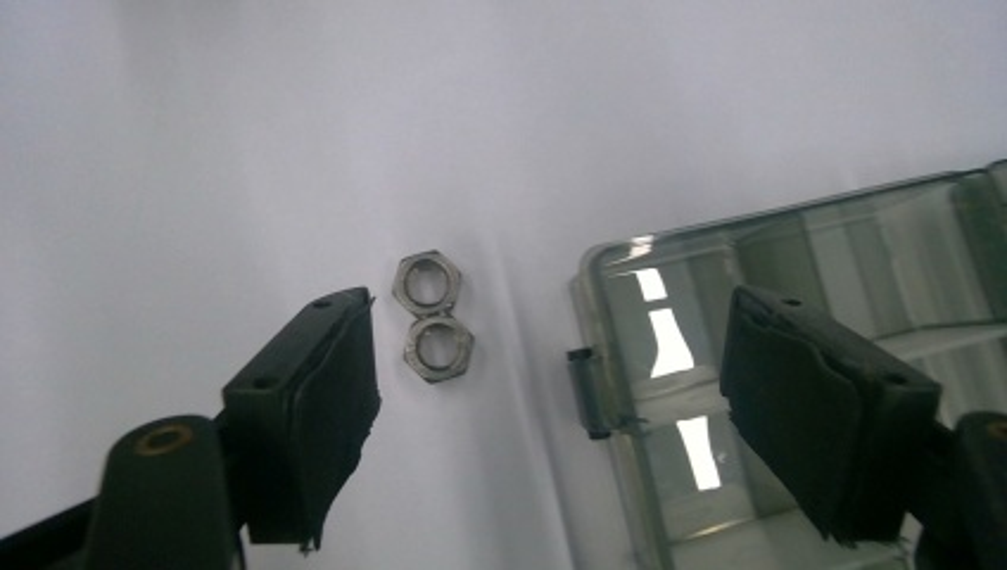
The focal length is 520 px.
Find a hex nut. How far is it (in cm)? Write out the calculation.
Location: (431, 374)
Edge pixels: (406, 342), (469, 355)
Span in the image = √((469 - 406)² + (355 - 342)²) = 64 px
True span ≈ 2.0 cm
Distance = focal length · true span / span in the image = 520 · 2.0 / 64 = 16.2 cm
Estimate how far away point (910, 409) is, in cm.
6.4
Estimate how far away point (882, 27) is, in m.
0.204
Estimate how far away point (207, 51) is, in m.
0.178
